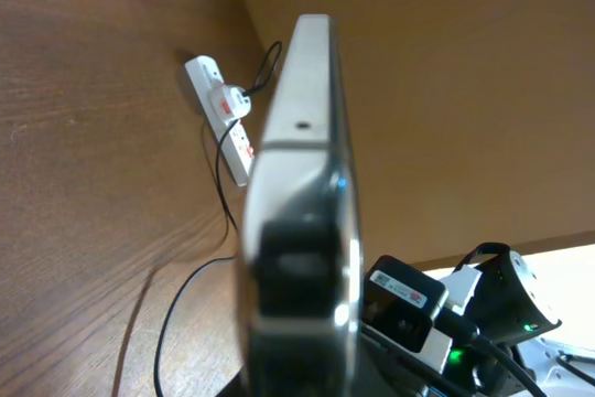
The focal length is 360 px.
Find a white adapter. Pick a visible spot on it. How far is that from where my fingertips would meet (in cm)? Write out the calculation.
Where the fingertips would meet: pixel (314, 325), depth ≈ 9.5 cm
White adapter: pixel (225, 103), depth ≈ 52.2 cm
Forward = object depth - fingertip depth = 52.2 - 9.5 = 42.7 cm
Right of the fingertips ≈ -13.5 cm
Down from the fingertips ≈ -17.4 cm
Distance = √(forward² + right² + down²) = √(42.7² + (-13.5)² + (-17.4)²) = 48.0 cm
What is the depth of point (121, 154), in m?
0.373
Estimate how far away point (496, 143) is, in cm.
74.6
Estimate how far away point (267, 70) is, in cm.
86.0
